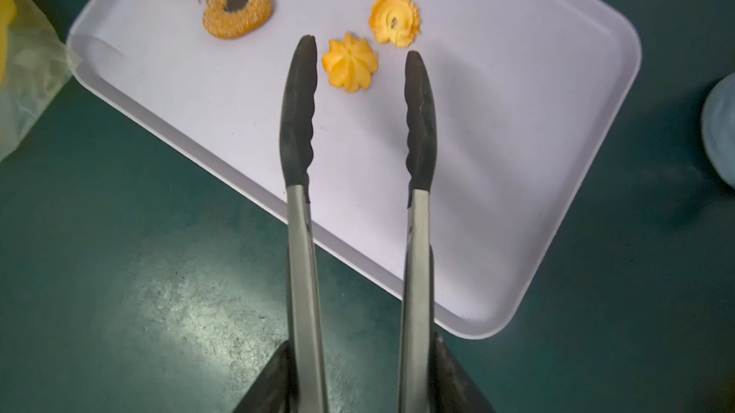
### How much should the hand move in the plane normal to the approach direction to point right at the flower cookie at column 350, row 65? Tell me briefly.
Go 0.009 meters to the left and 0.078 meters up.

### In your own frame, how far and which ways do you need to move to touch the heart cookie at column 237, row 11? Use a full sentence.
Reaching the heart cookie at column 237, row 11 means the fingers travel 0.102 meters to the left, 0.114 meters up and 0.205 meters forward.

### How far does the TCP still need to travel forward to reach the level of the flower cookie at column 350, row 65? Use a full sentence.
In the gripper's forward direction, the gap from the tips to the flower cookie at column 350, row 65 measures 0.179 meters.

